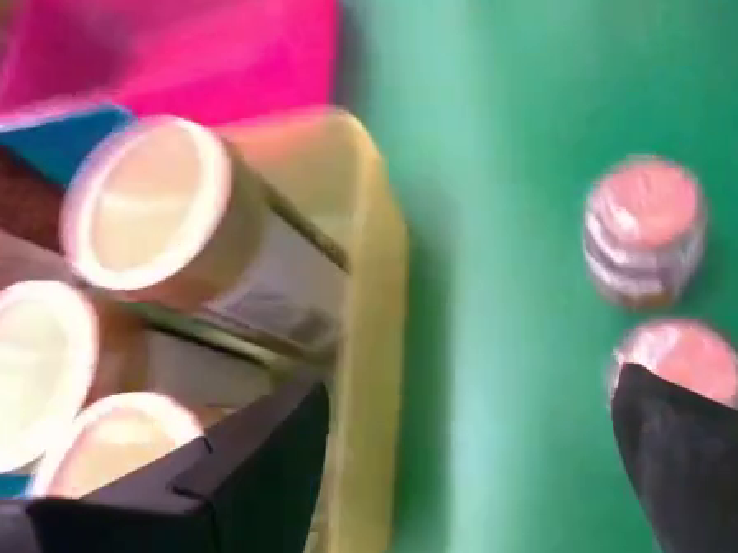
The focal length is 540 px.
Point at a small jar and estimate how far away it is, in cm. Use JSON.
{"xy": [643, 214], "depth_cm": 20.4}
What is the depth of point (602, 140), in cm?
27.3
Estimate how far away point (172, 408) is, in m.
0.161
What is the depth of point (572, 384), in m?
0.242
